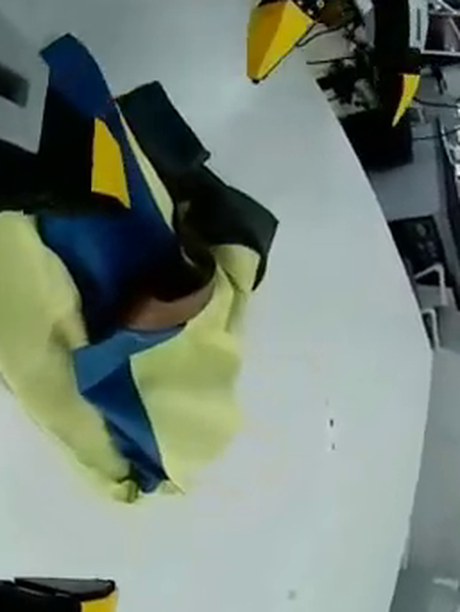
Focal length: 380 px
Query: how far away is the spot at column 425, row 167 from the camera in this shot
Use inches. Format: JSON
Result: {"estimate_in": 84.5}
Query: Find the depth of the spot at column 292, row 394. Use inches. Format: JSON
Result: {"estimate_in": 15.5}
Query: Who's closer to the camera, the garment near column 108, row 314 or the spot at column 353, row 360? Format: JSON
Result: {"estimate": "garment near column 108, row 314"}
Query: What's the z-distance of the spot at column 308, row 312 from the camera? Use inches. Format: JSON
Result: {"estimate_in": 17.2}
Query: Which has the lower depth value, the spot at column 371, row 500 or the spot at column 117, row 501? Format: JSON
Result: {"estimate": "spot at column 117, row 501"}
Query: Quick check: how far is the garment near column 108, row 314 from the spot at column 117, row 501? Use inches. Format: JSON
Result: {"estimate_in": 4.7}
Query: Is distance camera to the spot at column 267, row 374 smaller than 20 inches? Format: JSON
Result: {"estimate": true}
